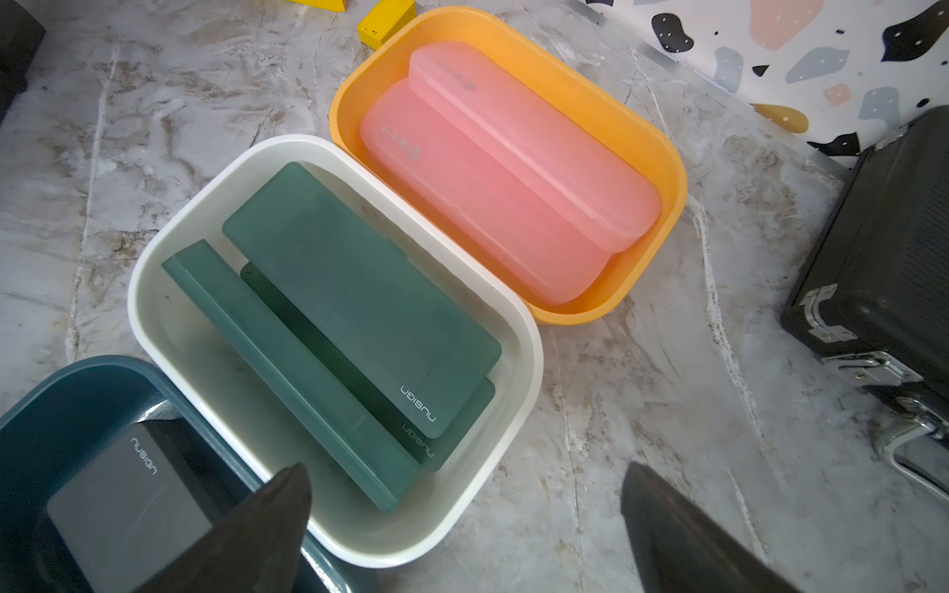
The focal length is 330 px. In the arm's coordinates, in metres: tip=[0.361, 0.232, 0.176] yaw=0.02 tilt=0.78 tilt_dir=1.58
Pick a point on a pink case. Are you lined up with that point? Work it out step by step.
Pink case: pixel (601, 194)
Spot straight below the gripper: (467, 444)
Offset right in the image ≈ 0.089 m
Offset up in the image ≈ 0.147 m
Image right, in the arm's axes = (cos(yaw), sin(yaw)) = (cos(0.02), sin(0.02)) = (1.000, 0.020)
Image up, in the arm's axes = (-sin(yaw), cos(yaw)) = (-0.020, 1.000)
Move = offset right × image right + offset up × image up = 0.089 × (1.000, 0.020) + 0.147 × (-0.020, 1.000) = (0.086, 0.149) m
New position = tip + move = (0.361, 0.232) + (0.086, 0.149) = (0.447, 0.381) m
Length of the move = √(0.086² + 0.149²) = 0.172 m
Lined up (within 0.02 m)? 0.172 ≥ 0.02, so no
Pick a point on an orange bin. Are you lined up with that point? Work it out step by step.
Orange bin: pixel (627, 134)
Spot straight below the gripper: (467, 444)
Offset right in the image ≈ 0.120 m
Offset up in the image ≈ 0.205 m
Image right, in the arm's axes = (cos(yaw), sin(yaw)) = (cos(0.02), sin(0.02)) = (1.000, 0.020)
Image up, in the arm's axes = (-sin(yaw), cos(yaw)) = (-0.020, 1.000)
Move = offset right × image right + offset up × image up = 0.120 × (1.000, 0.020) + 0.205 × (-0.020, 1.000) = (0.116, 0.207) m
New position = tip + move = (0.361, 0.232) + (0.116, 0.207) = (0.477, 0.439) m
Length of the move = √(0.116² + 0.207²) = 0.237 m
Lined up (within 0.02 m)? 0.237 ≥ 0.02, so no
